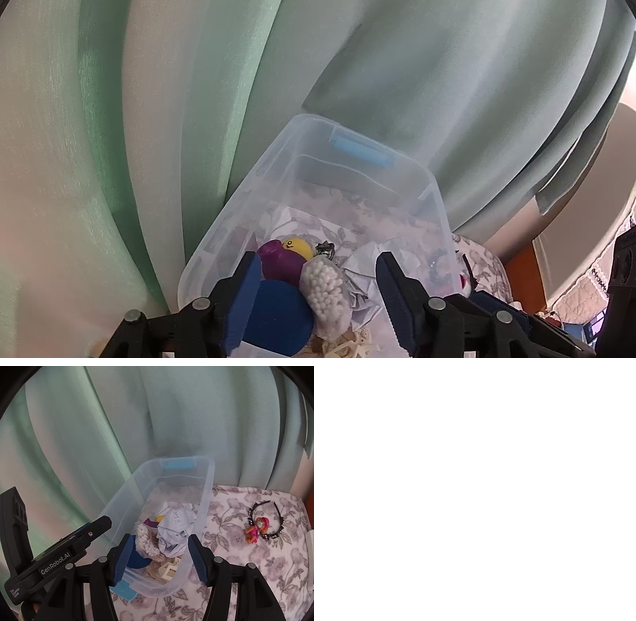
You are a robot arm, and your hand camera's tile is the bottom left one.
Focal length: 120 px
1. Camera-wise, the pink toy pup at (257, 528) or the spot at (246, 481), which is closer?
the pink toy pup at (257, 528)
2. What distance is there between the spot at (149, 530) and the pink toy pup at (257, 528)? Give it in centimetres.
26.7 cm
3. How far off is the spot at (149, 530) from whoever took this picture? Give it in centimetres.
23.4 cm
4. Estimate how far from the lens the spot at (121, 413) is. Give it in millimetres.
258 mm
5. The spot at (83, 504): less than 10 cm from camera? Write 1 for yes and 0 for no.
0
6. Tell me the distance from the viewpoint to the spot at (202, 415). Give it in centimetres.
21.4 cm
